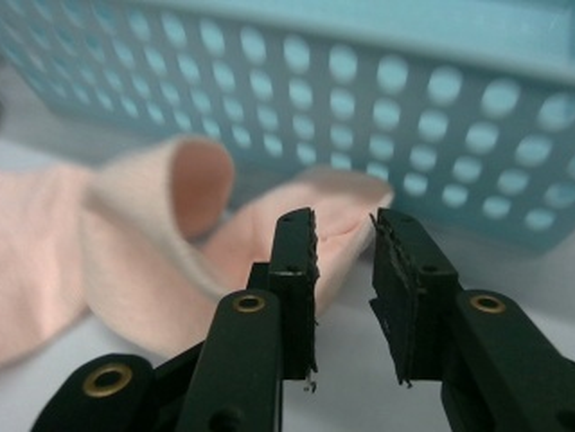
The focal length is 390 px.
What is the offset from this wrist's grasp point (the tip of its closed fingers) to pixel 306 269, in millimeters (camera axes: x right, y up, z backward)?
(-12, -2, 35)

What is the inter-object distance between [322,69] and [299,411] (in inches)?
4.32

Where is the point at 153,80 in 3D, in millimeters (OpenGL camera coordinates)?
(-54, 55, -160)

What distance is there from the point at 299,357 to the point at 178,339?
55 millimetres

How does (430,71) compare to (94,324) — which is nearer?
(430,71)

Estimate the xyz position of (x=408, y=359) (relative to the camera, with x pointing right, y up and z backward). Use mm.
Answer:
(24, -28, -76)

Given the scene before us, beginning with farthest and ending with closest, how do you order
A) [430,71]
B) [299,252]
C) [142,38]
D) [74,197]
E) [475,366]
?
[74,197]
[142,38]
[430,71]
[299,252]
[475,366]

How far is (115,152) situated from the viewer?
20.2cm

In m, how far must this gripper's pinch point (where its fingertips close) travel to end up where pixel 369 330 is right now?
0.05

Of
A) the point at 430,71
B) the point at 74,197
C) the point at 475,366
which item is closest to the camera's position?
the point at 475,366

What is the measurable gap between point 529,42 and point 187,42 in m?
0.20

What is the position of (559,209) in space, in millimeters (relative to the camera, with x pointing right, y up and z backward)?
(91, 2, -124)

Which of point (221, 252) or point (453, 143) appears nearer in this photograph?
point (453, 143)

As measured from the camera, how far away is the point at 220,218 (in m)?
0.17

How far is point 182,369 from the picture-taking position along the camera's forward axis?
0.217ft

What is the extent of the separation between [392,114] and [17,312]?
0.15 meters

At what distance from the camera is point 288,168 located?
0.565 feet

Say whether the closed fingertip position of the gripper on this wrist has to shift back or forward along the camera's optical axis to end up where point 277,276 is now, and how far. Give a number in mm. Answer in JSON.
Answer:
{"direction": "back", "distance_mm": 36}

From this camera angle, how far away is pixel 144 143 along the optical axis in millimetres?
203

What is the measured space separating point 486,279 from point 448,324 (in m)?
0.09

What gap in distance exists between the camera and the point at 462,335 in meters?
0.06

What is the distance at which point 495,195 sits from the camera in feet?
0.43

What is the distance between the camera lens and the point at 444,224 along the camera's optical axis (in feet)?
0.52

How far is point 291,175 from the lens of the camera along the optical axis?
0.18m

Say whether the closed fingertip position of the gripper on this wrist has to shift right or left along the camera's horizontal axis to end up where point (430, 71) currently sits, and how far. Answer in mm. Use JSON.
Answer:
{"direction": "right", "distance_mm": 23}

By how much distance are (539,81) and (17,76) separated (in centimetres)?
27.7

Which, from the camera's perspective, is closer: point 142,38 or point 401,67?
point 401,67
